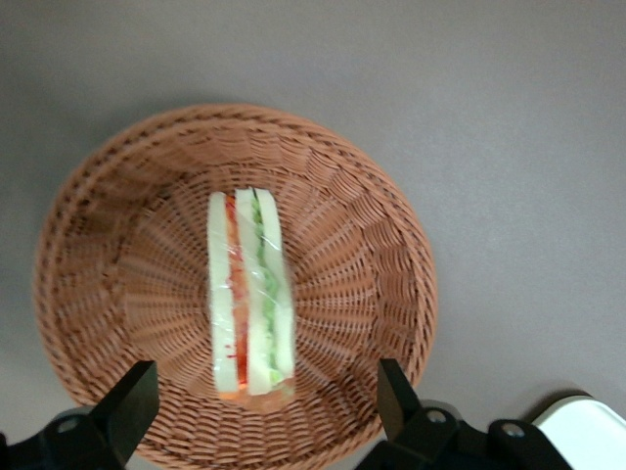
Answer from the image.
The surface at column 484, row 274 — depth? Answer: 323 millimetres.
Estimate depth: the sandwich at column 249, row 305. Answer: 225 millimetres.
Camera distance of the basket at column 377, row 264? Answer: 308 millimetres.
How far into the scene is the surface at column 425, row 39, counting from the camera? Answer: 279 millimetres.
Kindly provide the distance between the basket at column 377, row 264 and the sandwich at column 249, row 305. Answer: 123 millimetres.
